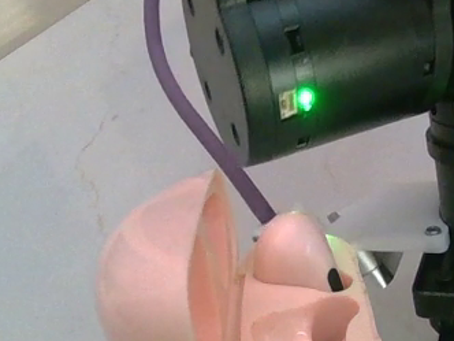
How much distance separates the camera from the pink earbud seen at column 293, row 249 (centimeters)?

About 8.4 centimeters.

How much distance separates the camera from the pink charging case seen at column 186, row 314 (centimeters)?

About 6.0 centimeters.

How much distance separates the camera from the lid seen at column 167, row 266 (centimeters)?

About 6.3 centimeters.

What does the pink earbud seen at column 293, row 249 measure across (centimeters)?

Close to 1.2 centimeters.

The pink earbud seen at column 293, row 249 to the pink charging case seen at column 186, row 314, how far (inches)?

Straight line: 1.1 inches.

